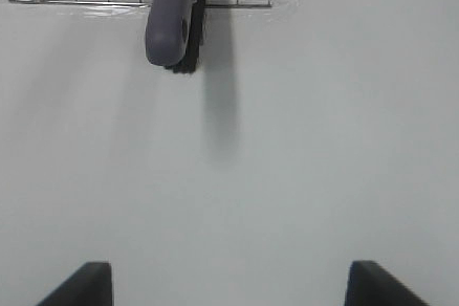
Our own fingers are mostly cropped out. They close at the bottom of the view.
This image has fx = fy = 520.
1. does the gripper's pointing line pass within 0.8 inches of the handle
No.
2. Suppose you drive the end effector forward by 5.8 inches. Would you still come up short of the handle?
Yes.
